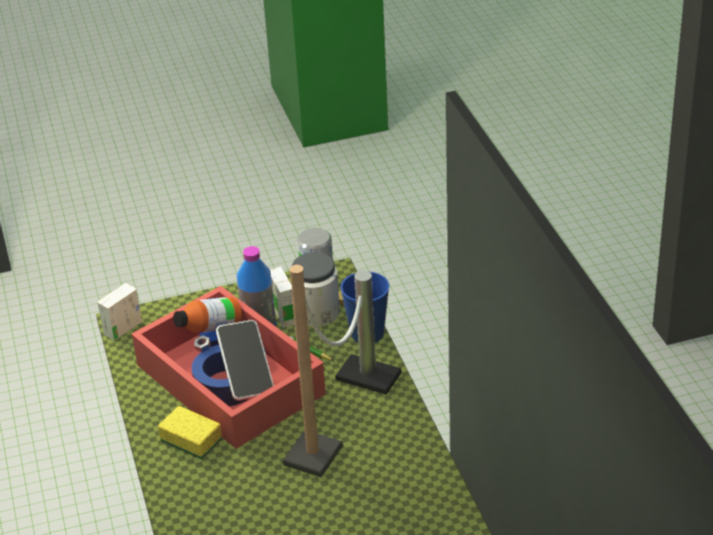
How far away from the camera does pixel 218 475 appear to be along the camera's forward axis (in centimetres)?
248.9

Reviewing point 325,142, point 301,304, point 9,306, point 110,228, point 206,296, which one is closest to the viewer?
point 301,304

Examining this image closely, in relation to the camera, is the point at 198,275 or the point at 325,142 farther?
the point at 325,142

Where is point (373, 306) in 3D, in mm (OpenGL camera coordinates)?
(31, -70, -2674)

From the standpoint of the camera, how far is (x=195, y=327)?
267.2 centimetres

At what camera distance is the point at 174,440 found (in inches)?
99.84

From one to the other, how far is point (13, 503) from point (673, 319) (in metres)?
1.65

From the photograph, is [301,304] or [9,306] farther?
[9,306]

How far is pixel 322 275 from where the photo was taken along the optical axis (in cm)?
271.6

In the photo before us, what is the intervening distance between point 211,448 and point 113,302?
37.8 centimetres

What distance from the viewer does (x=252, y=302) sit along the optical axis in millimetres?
2723

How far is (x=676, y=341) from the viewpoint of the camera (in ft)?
12.29

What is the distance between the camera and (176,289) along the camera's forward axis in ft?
13.20

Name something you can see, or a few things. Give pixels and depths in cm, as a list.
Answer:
- nut [200,341]: 267.6 cm
- bottle [256,284]: 269.9 cm

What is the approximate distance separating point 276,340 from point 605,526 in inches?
26.09

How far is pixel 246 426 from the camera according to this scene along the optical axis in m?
2.53

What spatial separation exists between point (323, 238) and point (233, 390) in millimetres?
381

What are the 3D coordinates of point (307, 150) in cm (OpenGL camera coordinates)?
(-14.8, 35.8, -454.3)
